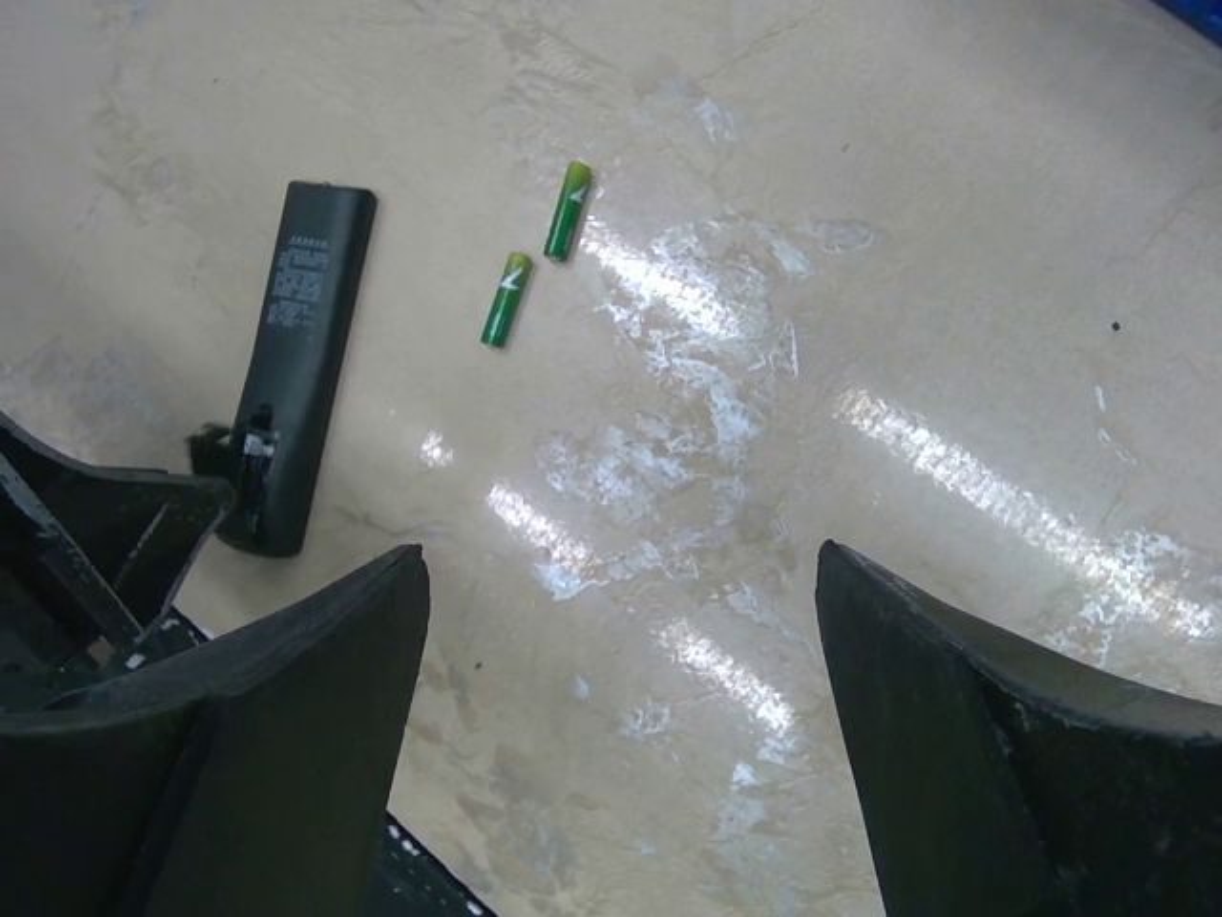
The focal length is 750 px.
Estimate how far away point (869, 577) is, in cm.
11.9
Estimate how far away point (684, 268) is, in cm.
32.4
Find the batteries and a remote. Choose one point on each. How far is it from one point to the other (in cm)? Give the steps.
Batteries: pixel (506, 300), depth ≈ 33.8 cm
Remote: pixel (296, 363), depth ≈ 35.7 cm
Gap in the image plane ≈ 10.7 cm
Depth gap = 35.7 - 33.8 = 1.9 cm
Total distance = √(gap in the image plane² + depth gap²) = √(10.7² + 1.9²) = 10.9 cm
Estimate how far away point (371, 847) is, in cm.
11.6
